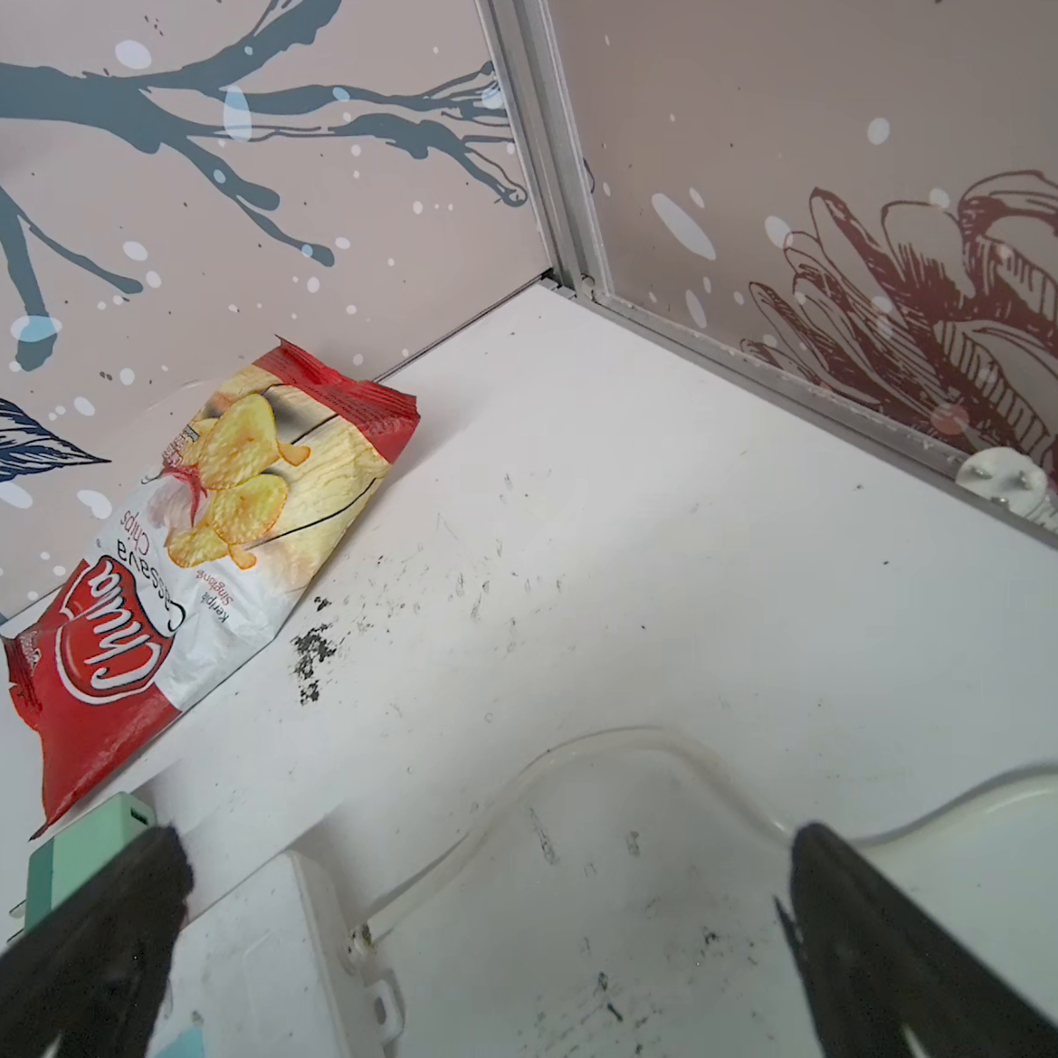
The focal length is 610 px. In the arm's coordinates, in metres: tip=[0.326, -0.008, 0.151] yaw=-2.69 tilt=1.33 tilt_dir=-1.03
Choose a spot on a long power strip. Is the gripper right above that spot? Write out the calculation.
Long power strip: pixel (279, 959)
Spot straight below the gripper: (651, 1037)
Error right in the picture: about -0.113 m
Error up in the picture: about 0.022 m
Picture right, in the arm's axes = (cos(yaw), sin(yaw)) = (cos(-2.69), sin(-2.69)) = (-0.900, -0.436)
Picture up, in the arm's axes = (-sin(yaw), cos(yaw)) = (0.436, -0.900)
Move = error right * picture right + error up * picture up = -0.113 * (-0.900, -0.436) + 0.022 * (0.436, -0.900) = (0.111, 0.029) m
Goal = tip + move = (0.326, -0.008) + (0.111, 0.029) = (0.437, 0.021) m
Distance to move = sqrt(0.111^2 + 0.029^2) = 0.115 m
Lined up (within 0.02 m)? 0.115 >= 0.02, so no
